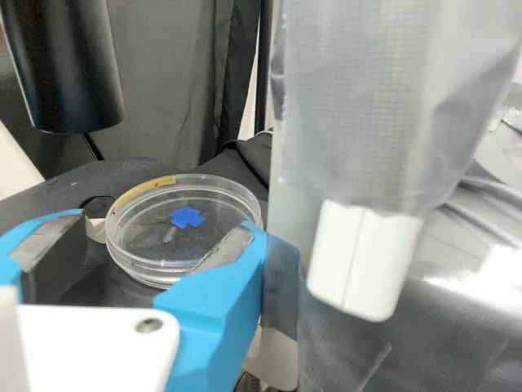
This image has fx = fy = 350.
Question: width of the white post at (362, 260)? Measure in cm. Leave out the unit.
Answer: 2

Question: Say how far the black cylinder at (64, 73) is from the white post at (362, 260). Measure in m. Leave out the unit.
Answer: 0.16

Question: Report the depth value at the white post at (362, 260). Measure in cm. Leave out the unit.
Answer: 8

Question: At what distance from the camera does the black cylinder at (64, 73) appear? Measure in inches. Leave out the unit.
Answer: 6

